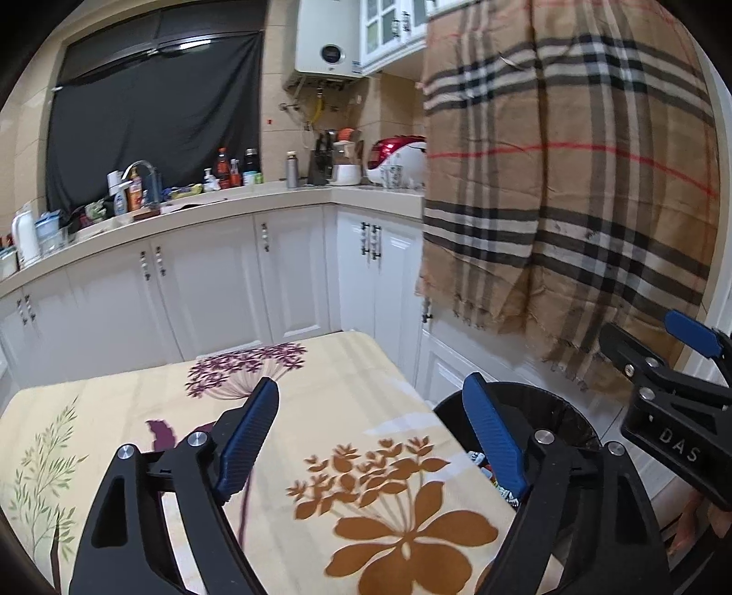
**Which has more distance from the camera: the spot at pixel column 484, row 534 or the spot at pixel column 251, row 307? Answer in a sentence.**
It would be the spot at pixel column 251, row 307.

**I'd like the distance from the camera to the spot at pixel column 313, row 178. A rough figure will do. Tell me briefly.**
Estimated at 142cm.

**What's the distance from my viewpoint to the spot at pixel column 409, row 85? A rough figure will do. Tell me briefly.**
About 120cm.

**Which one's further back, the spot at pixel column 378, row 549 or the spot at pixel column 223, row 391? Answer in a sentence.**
I think the spot at pixel column 223, row 391.

